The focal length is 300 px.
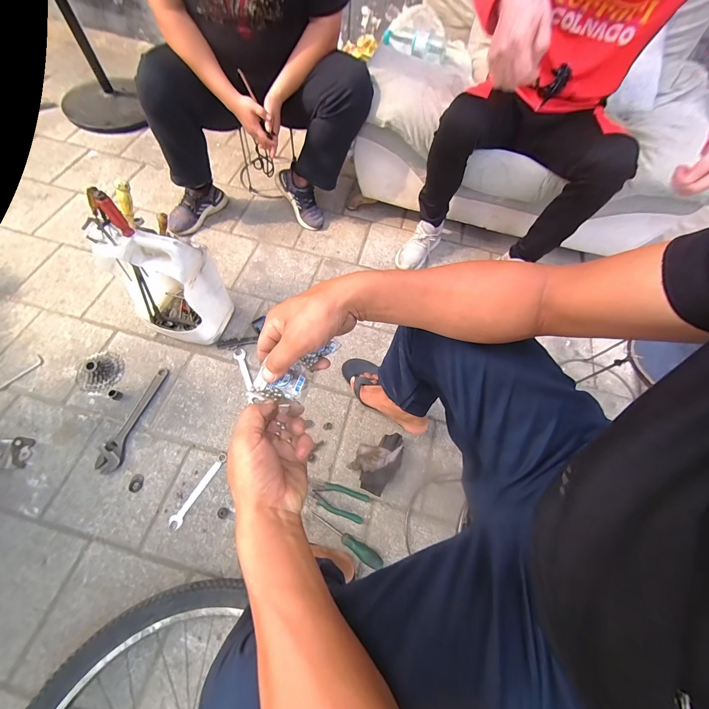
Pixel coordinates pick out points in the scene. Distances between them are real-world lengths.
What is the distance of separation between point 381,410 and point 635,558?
59.7 cm

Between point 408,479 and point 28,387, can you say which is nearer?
point 408,479

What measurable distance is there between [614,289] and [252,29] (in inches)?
43.15

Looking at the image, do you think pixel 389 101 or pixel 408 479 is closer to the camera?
pixel 408 479

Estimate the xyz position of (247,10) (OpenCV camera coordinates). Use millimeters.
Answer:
(-278, -894, 781)

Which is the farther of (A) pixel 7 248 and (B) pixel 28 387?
(A) pixel 7 248

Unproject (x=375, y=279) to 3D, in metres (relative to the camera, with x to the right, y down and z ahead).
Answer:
(0.023, -0.080, 0.320)

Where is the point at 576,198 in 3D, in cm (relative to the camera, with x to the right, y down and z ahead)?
(65.0, -45.5, 87.9)

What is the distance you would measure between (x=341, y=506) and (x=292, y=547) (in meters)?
0.493

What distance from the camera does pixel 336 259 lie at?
110.0 centimetres

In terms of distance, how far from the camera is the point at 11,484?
2.404ft

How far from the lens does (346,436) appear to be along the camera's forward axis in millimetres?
809

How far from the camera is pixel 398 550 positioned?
0.711 m

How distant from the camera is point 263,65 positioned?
853mm

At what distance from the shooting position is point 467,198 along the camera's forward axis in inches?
42.78

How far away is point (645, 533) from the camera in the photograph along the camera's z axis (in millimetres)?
203

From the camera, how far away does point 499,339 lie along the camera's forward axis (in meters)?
0.358

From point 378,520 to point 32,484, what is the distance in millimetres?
851

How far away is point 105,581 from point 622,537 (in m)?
0.920

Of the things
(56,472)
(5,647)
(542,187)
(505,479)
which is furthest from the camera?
(542,187)

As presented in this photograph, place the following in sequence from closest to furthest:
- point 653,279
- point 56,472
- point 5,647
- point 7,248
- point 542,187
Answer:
point 653,279, point 5,647, point 56,472, point 542,187, point 7,248

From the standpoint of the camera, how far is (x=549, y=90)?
918mm

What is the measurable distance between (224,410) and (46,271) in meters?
0.879
